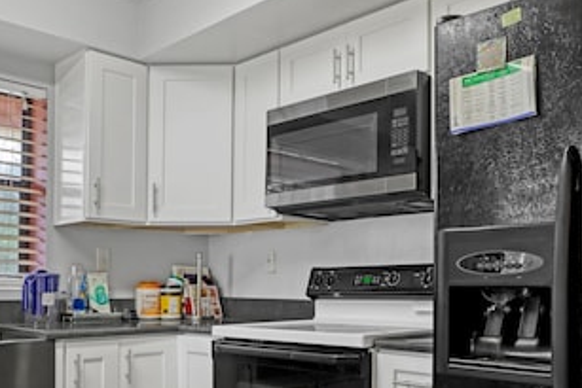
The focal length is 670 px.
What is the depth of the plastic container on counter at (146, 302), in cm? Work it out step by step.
Opposite edges: (147, 280), (147, 319)
Physical span ≈ 19.7 cm
Apparent span = 319 - 280 = 39 px
Distance = focal length · physical span / apparent span = 670 · 19.7 / 39 = 338.4 cm
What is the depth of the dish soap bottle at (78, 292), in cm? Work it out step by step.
Opposite edges: (76, 264), (78, 315)
Physical span ≈ 25.0 cm
Apparent span = √((78 - 76)² + (315 - 264)²) = 51 px
Distance = focal length · physical span / apparent span = 670 · 25.0 / 51 = 328.4 cm
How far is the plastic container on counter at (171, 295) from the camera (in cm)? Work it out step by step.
Opposite edges: (172, 275), (170, 319)
Physical span ≈ 22.4 cm
Apparent span = √((172 - 170)² + (319 - 275)²) = 44 px
Distance = focal length · physical span / apparent span = 670 · 22.4 / 44 = 341.1 cm
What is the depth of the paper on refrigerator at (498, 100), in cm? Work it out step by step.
Opposite edges: (448, 107), (537, 86)
Physical span ≈ 21.0 cm
Apparent span = √((537 - 448)² + (107 - 86)²) = 91 px
Distance = focal length · physical span / apparent span = 670 · 21.0 / 91 = 154.6 cm
